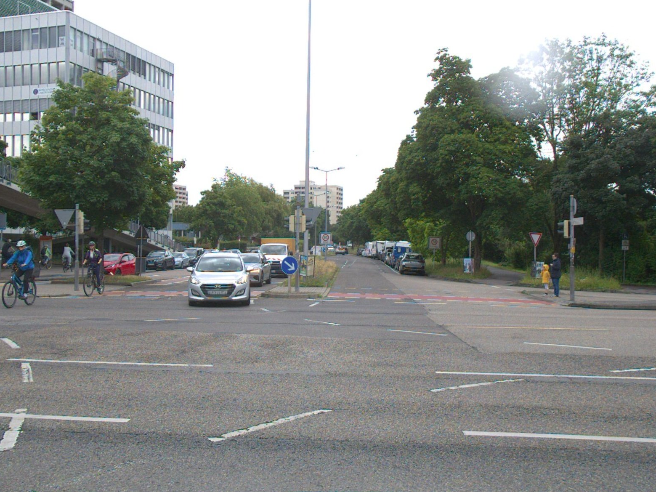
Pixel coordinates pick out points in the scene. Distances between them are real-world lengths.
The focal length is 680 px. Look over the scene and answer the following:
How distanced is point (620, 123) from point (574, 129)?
5380 mm

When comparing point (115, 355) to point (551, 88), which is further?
point (551, 88)

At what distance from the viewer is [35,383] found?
23.4ft

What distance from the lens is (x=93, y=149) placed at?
1139 inches

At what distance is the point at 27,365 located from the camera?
8.39m

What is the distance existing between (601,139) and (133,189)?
1046 inches

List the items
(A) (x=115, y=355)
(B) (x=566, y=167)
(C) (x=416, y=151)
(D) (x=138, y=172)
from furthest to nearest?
(C) (x=416, y=151)
(B) (x=566, y=167)
(D) (x=138, y=172)
(A) (x=115, y=355)

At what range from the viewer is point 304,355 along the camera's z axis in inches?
374

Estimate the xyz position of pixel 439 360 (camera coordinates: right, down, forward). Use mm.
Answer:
(1497, 1465, 9146)

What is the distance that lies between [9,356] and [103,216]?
22.7 metres

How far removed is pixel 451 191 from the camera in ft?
145

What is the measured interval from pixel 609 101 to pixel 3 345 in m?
39.9

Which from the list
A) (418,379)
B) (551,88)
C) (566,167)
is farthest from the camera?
(551,88)

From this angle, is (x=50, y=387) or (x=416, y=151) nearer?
(x=50, y=387)

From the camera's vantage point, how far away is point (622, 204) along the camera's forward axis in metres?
37.1

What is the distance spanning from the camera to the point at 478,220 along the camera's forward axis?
43817 mm

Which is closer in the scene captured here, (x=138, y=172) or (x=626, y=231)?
(x=138, y=172)

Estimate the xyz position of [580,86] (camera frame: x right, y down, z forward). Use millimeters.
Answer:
(15201, -9175, 41264)

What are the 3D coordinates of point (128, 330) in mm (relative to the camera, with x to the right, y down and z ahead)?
(-3592, 1457, 12193)

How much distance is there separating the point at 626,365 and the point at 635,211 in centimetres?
3660

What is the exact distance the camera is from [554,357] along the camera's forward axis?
9.55 metres

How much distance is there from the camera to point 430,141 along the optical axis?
146 ft

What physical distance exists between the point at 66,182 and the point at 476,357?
931 inches
